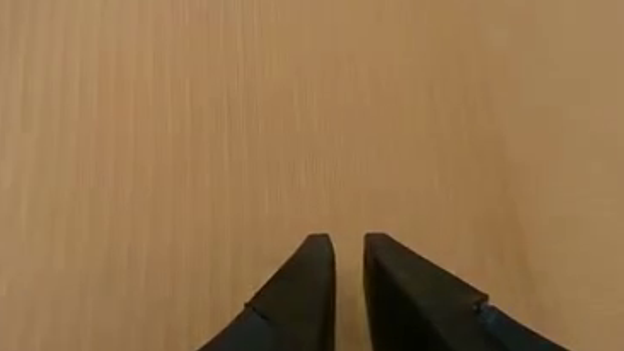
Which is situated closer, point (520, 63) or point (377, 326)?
point (377, 326)

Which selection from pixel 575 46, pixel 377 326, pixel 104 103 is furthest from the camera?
pixel 575 46

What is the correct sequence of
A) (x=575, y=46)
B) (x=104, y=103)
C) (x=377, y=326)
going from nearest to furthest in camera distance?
(x=377, y=326) < (x=104, y=103) < (x=575, y=46)

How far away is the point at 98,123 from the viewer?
0.121 meters

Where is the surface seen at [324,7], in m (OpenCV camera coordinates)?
(0.003, -0.041, 0.136)

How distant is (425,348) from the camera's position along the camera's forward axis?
0.071 meters

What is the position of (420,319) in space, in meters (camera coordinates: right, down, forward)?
(0.014, 0.019, 0.073)

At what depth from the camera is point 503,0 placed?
14.6cm

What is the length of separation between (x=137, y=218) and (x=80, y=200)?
0.013 meters

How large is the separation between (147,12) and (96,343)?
7.5 cm

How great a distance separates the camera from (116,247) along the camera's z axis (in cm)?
11.3

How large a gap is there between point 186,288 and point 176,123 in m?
0.037

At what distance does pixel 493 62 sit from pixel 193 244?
0.086 metres

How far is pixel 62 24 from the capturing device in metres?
0.127

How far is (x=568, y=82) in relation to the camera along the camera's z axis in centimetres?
14.2

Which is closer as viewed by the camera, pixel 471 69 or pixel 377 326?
pixel 377 326

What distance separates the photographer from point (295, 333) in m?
0.067

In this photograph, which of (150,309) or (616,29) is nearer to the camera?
(150,309)

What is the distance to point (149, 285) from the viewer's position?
0.111 metres

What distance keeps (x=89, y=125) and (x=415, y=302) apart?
0.270 ft

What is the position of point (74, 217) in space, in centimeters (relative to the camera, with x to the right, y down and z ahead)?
(-5.0, 0.9, 11.4)

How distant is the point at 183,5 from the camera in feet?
0.431

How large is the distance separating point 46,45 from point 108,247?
0.167 ft
